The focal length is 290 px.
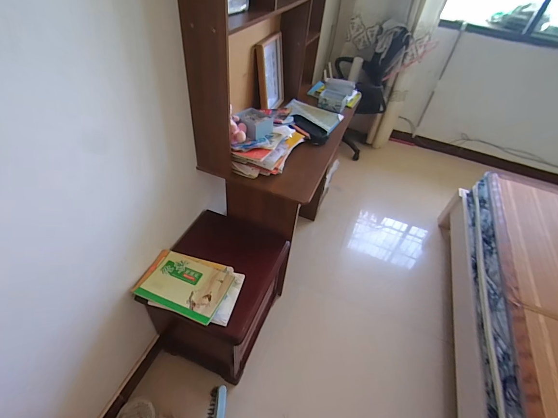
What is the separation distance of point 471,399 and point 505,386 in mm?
167

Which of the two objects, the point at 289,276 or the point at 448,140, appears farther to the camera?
the point at 448,140

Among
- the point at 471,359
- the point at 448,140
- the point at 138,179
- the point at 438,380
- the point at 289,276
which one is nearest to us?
the point at 138,179

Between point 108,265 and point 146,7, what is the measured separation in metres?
0.66

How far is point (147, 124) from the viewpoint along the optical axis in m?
0.80

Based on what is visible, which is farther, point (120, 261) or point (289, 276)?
point (289, 276)

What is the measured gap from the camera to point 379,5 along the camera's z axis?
2.01 meters

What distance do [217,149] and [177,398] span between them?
0.99 metres

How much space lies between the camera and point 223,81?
2.705ft

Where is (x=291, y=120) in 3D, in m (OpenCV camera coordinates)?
(0.053, -0.381, 1.258)

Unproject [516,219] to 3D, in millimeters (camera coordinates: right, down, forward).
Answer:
(1104, 50, 1369)

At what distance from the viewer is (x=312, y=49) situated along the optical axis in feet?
5.09

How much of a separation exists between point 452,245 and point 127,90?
1742 mm

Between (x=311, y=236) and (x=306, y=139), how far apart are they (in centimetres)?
72.3

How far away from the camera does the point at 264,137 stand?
3.514 feet

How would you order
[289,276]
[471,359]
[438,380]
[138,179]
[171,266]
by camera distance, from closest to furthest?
[138,179] → [171,266] → [471,359] → [438,380] → [289,276]

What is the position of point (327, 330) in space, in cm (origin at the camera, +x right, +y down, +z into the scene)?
(25.2, 63.4, 154.0)

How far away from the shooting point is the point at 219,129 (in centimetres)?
94.1

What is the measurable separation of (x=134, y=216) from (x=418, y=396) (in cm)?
133.3

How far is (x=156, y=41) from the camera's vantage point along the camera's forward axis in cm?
71.6

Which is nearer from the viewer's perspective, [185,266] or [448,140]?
[185,266]

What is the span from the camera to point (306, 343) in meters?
1.52

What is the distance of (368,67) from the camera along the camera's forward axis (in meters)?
2.27
